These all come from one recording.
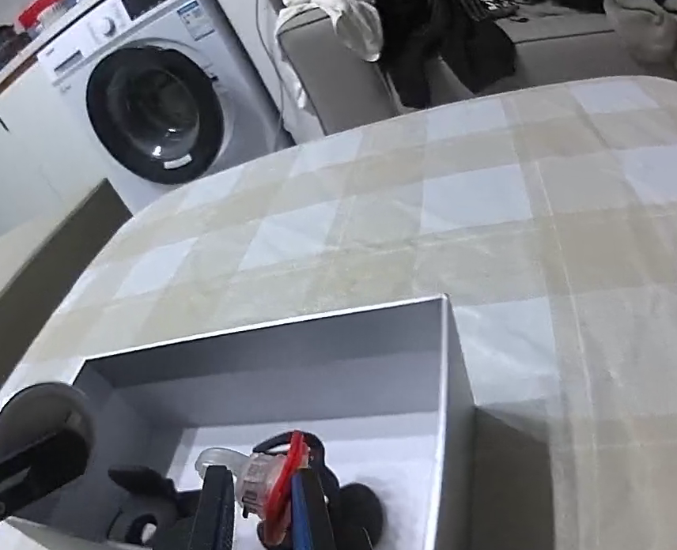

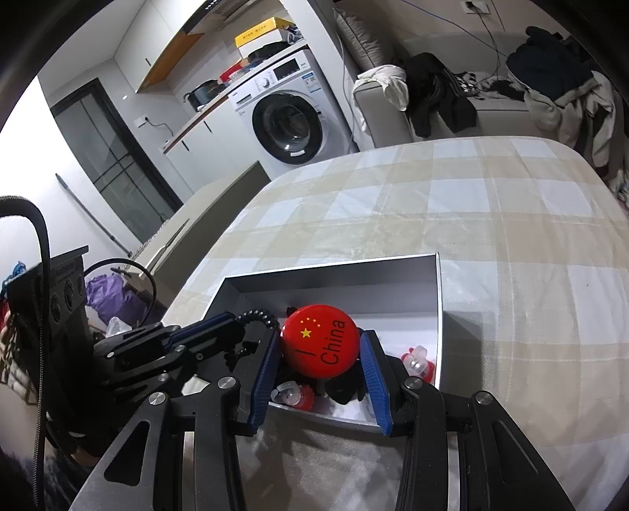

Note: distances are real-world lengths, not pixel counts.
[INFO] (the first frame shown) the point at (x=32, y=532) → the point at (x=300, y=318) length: 15 centimeters
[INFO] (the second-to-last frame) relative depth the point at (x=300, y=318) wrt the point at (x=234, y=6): -97 centimeters
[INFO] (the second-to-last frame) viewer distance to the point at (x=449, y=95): 99 centimeters
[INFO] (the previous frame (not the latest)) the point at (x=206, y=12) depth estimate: 114 centimeters
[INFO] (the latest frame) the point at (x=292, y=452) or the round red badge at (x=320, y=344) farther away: the point at (x=292, y=452)
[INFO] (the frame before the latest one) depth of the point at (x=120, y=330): 37 centimeters
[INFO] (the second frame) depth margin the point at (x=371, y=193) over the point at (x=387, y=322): 14 centimeters
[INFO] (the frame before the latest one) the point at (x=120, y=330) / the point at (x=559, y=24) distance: 108 centimeters
